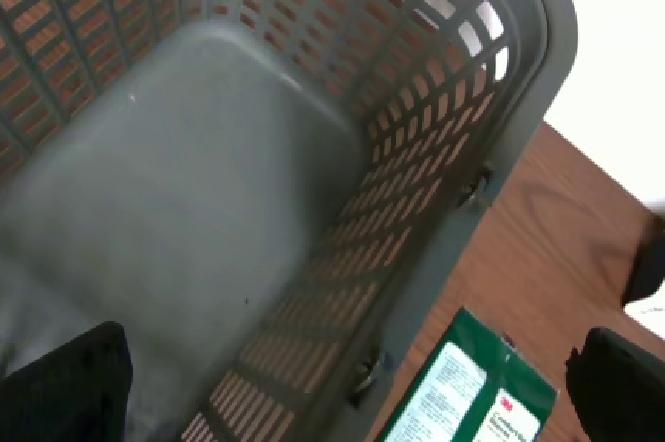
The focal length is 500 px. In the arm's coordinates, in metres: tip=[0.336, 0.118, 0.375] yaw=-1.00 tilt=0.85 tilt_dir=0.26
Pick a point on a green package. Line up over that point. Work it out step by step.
Green package: pixel (475, 407)
Spot straight below the gripper: (212, 354)
Error right in the image ≈ 0.250 m
Error up in the image ≈ -0.046 m
Image right, in the arm's axes = (cos(yaw), sin(yaw)) = (cos(-1.00), sin(-1.00)) = (0.540, -0.841)
Image up, in the arm's axes = (-sin(yaw), cos(yaw)) = (0.841, 0.540)
Move = error right · image right + error up · image up = 0.250 · (0.540, -0.841) + (-0.046) · (0.841, 0.540) = (0.096, -0.235) m
Goal = tip + move = (0.336, 0.118) + (0.096, -0.235) = (0.432, -0.117) m
Distance to move = √(0.096² + (-0.235)²) = 0.254 m
Lined up already (within 0.02 m)? 0.254 ≥ 0.02, so no
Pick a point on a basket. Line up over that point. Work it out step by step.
Basket: pixel (225, 84)
Spot straight below the gripper: (212, 354)
Error right in the image ≈ -0.014 m, after correcting for the viewing angle (in raw pixels, the point is right of the landing spot)
Error up in the image ≈ 0.249 m
Image right, in the arm's axes = (cos(yaw), sin(yaw)) = (cos(-1.00), sin(-1.00)) = (0.540, -0.841)
Image up, in the arm's axes = (-sin(yaw), cos(yaw)) = (0.841, 0.540)
Move = error right · image right + error up · image up = -0.014 · (0.540, -0.841) + 0.249 · (0.841, 0.540) = (0.202, 0.146) m
Goal = tip + move = (0.336, 0.118) + (0.202, 0.146) = (0.538, 0.264) m
Distance to move = √(0.202² + 0.146²) = 0.249 m
Lined up already (within 0.02 m)? 0.249 ≥ 0.02, so no
